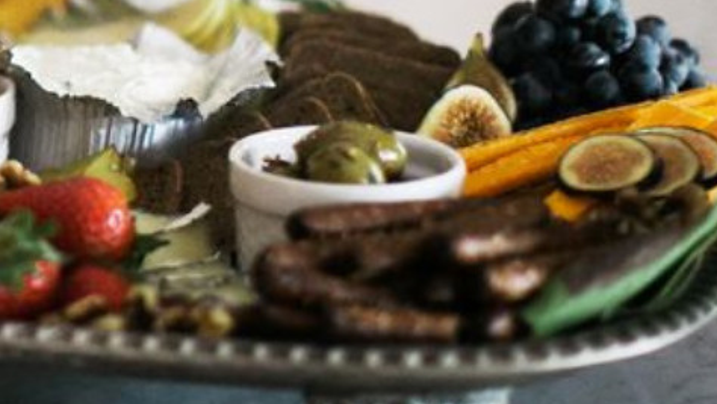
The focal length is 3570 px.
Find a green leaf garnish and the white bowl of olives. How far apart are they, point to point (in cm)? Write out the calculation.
Green leaf garnish: pixel (676, 256), depth ≈ 113.4 cm
White bowl of olives: pixel (330, 174), depth ≈ 116.6 cm
Gap in the image plane ≈ 11.0 cm
Depth gap = 116.6 − 113.4 = 3.2 cm
Total distance = √(gap in the image plane² + depth gap²) = √(11.0² + 3.2²) = 11.5 cm
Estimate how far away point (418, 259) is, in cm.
111.5
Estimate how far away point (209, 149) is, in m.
1.276
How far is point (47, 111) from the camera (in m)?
1.268
